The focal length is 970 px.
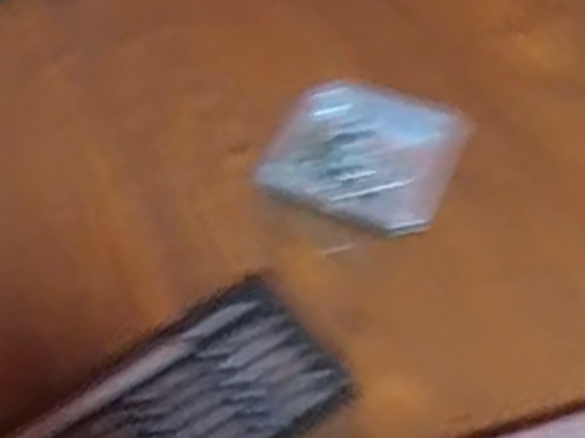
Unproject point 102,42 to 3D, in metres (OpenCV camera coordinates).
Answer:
(-0.093, -0.087, 0.470)

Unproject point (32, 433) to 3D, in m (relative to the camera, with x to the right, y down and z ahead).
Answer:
(-0.095, 0.080, 0.348)

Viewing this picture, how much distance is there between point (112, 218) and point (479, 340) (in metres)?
0.160

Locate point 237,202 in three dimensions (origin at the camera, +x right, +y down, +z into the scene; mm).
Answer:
(-25, -7, 428)

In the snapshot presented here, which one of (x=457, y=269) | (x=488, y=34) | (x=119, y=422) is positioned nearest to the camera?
(x=119, y=422)

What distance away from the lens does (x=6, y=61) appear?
463 mm

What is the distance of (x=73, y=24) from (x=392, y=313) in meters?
0.210

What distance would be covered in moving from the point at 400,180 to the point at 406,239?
0.088 feet

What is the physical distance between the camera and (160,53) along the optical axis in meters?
0.468

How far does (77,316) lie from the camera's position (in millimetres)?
386

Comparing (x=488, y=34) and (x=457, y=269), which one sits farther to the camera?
(x=488, y=34)

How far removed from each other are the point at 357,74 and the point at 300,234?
0.096 meters

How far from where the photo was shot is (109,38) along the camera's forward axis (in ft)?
1.547

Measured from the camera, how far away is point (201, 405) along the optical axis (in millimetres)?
363

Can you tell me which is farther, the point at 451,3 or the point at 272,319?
the point at 451,3

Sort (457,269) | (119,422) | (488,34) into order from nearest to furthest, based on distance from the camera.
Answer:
(119,422) → (457,269) → (488,34)

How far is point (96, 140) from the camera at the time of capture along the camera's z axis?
0.444 m

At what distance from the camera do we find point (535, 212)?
45.9 centimetres

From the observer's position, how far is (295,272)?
413mm

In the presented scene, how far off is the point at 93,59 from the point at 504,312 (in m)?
0.220

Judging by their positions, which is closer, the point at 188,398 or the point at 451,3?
the point at 188,398

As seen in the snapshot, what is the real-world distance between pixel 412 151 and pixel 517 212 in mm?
53

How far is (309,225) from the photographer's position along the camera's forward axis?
0.429m
